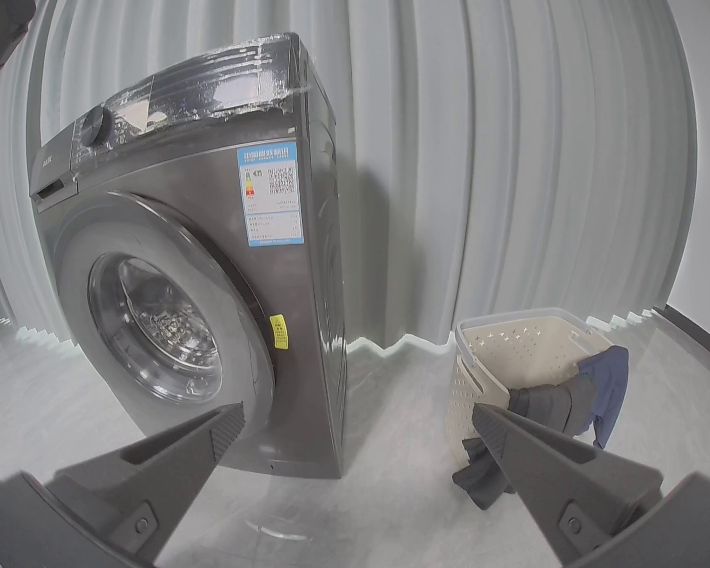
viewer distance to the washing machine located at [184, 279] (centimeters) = 25.9
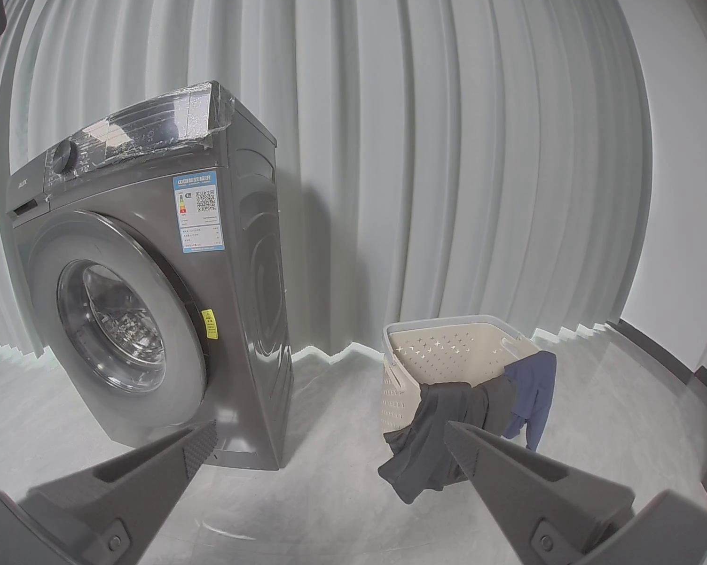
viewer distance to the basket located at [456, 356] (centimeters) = 70.9
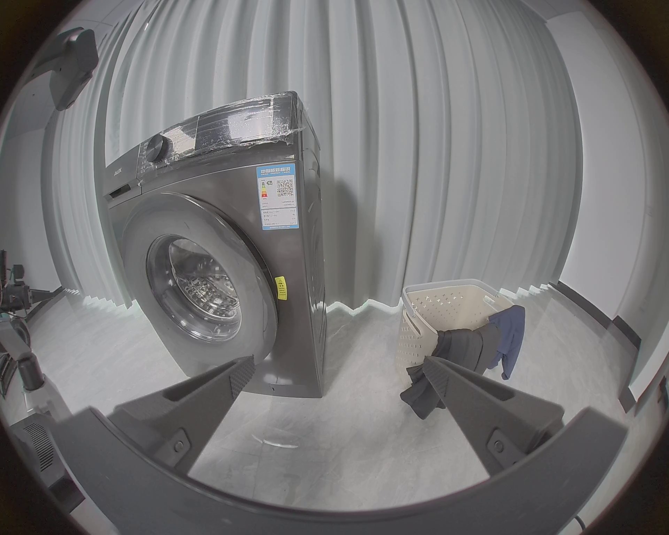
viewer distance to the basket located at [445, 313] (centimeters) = 66.8
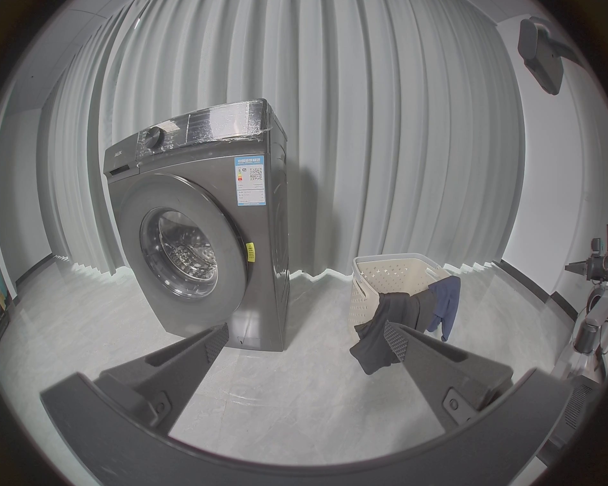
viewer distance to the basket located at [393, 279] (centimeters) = 72.4
